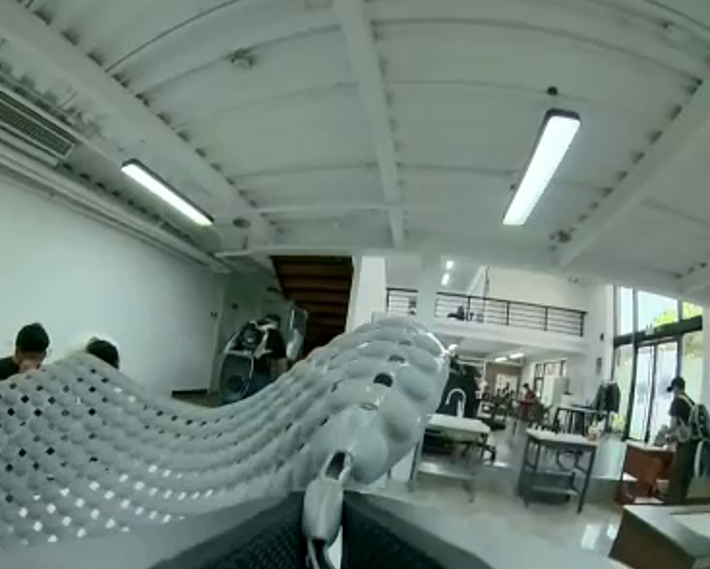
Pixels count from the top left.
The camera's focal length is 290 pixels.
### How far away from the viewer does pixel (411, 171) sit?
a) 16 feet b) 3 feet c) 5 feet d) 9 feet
d

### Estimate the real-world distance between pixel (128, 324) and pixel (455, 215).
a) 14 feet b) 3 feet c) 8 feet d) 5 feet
a

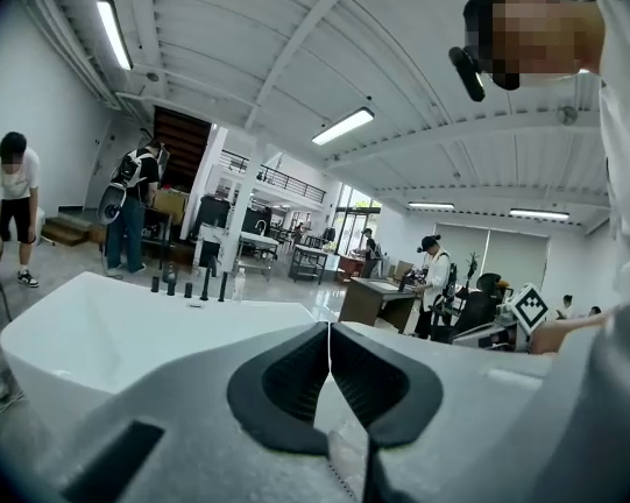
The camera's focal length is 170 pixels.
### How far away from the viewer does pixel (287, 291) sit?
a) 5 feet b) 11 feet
b

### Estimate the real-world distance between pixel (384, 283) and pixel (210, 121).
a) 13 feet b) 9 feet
a

